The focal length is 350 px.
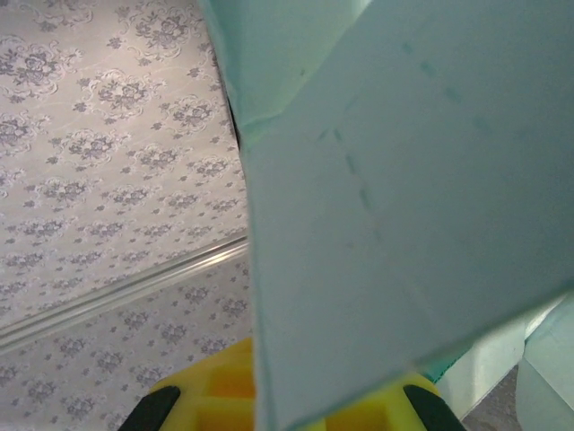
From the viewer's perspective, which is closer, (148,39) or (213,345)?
(148,39)

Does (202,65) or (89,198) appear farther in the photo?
(89,198)

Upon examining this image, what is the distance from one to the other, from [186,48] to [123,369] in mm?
596

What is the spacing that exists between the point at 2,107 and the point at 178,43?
0.613ft

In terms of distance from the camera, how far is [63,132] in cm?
39.6

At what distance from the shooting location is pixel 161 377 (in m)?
0.660

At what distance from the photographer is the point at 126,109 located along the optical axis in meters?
0.406

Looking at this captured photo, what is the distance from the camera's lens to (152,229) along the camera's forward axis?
62.2 centimetres

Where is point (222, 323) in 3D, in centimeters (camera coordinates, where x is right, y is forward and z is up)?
(-13.2, 70.5, -21.7)

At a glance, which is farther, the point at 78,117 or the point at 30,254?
the point at 30,254

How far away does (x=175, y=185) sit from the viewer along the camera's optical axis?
551 millimetres

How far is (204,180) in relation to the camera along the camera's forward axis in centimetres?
56.9

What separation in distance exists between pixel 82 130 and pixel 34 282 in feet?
1.168

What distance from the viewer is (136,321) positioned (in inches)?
28.01

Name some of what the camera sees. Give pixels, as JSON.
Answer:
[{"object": "paper box", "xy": [404, 225]}]

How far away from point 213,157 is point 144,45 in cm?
20.2

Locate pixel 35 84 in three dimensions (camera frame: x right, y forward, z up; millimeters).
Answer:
(-250, 343, 130)

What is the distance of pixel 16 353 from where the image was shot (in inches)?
27.14
